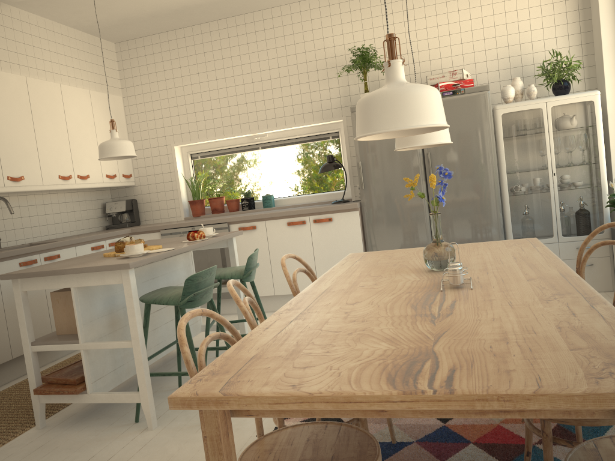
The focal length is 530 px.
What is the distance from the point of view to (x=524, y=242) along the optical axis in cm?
237

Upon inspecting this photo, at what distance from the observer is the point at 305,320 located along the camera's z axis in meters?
1.47

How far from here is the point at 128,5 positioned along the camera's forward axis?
4.68 m

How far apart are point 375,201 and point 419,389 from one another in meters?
3.75

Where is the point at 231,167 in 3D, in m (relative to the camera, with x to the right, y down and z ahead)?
(-0.81, -0.63, 5.68)

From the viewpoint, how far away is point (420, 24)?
15.9ft

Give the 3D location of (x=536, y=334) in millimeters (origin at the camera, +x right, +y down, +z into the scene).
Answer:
(480, 226, 1119)

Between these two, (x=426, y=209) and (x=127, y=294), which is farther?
(x=426, y=209)

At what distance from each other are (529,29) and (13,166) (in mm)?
4446

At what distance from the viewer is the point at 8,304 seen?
12.4ft

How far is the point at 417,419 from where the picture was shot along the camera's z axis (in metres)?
2.43

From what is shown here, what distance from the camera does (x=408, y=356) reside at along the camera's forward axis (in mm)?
1076

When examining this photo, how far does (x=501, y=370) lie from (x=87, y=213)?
528cm

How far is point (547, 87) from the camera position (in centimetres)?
446

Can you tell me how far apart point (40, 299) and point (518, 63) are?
14.5 feet

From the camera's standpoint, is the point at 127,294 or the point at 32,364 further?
the point at 32,364

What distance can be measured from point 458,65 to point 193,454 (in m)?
3.93

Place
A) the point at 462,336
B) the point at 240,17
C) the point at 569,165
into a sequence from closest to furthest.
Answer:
1. the point at 462,336
2. the point at 569,165
3. the point at 240,17

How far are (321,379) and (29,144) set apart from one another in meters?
4.23

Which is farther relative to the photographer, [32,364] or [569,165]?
[569,165]

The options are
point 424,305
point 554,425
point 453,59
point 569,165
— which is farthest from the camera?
point 453,59

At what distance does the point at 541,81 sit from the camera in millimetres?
4625

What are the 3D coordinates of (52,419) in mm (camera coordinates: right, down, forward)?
(-1441, 1089, 3010)
